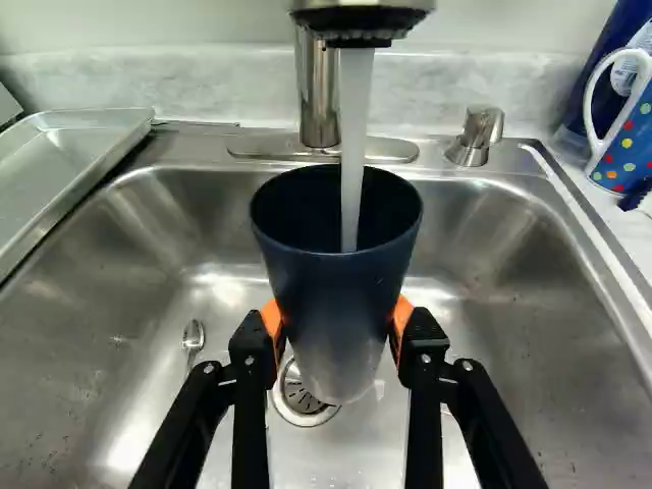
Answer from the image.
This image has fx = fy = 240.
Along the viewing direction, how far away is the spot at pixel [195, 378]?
From the lens, the spot at pixel [195, 378] is about 11.2cm away.
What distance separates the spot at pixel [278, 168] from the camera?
In this image, the depth of the spot at pixel [278, 168] is roughly 31.1cm.
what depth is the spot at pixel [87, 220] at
The distance from the camera to the spot at pixel [87, 220] is 26.9cm.
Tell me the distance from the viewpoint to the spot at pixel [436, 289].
The image puts the spot at pixel [436, 289] at a depth of 40.8cm.
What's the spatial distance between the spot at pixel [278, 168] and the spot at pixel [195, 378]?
The estimated distance from the spot at pixel [195, 378] to the spot at pixel [278, 168] is 26.2cm.
